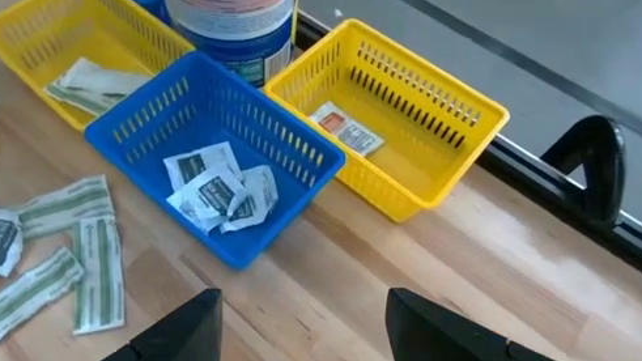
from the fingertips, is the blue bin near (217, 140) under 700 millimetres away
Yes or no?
yes
